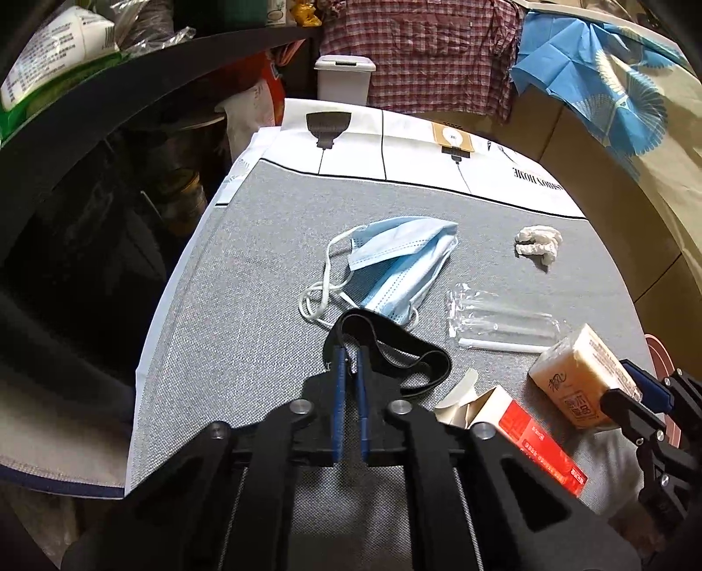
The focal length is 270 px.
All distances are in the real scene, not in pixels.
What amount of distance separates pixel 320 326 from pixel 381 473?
0.298ft

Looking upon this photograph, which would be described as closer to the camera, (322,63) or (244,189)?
(244,189)

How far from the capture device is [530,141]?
74.1 cm

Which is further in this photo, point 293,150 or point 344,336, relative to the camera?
point 293,150

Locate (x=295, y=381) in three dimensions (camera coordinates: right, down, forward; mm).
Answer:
(-30, 51, 138)

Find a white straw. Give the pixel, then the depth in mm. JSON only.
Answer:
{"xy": [496, 345], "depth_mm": 162}

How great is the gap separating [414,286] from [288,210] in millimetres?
120

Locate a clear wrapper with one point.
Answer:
(500, 323)

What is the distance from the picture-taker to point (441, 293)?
18.3 centimetres

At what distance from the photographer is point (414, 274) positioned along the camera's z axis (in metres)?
0.160

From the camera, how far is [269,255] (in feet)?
0.589

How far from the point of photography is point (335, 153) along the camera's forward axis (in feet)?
0.916

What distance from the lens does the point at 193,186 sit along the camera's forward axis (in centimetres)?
30.6

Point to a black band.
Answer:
(397, 346)

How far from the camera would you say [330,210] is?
22.0cm

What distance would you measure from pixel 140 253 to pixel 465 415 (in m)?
0.393

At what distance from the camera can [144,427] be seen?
0.101 m

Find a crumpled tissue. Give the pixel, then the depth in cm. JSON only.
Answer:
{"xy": [538, 244], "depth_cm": 20.8}

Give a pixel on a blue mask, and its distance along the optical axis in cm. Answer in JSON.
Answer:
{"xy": [395, 263], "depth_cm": 16.5}

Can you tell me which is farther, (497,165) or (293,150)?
(497,165)

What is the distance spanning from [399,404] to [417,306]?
9.7cm

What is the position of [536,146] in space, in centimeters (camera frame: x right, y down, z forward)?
(67.1, -50.9, 71.2)
